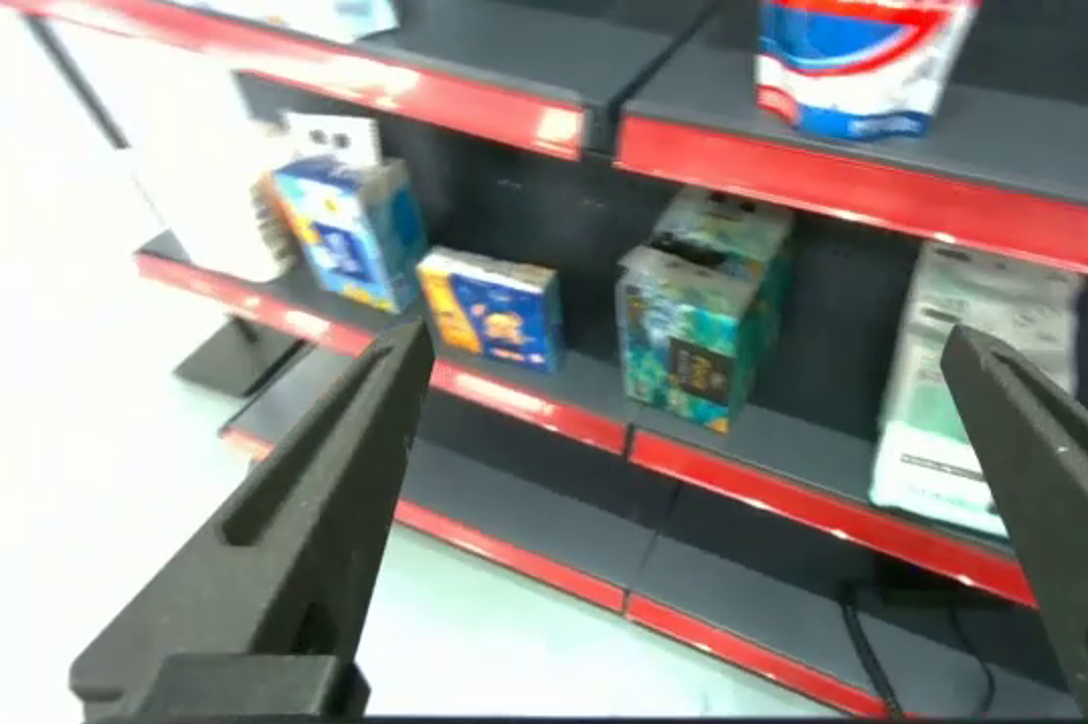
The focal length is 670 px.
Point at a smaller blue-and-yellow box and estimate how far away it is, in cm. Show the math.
Position in the image: (488, 310)
Opposite edges: (427, 297), (560, 322)
Apparent size = √((560 − 427)² + (322 − 297)²) = 135 px
Real size ≈ 16.3 cm
Depth = focal length × real size ÷ apparent size = 670 × 16.3 ÷ 135 = 80.9 cm
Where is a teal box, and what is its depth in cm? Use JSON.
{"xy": [700, 310], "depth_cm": 64.2}
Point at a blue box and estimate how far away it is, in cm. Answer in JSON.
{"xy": [336, 219], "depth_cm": 80.5}
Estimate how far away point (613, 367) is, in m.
0.84
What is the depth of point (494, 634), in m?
1.07
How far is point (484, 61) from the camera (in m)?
0.53
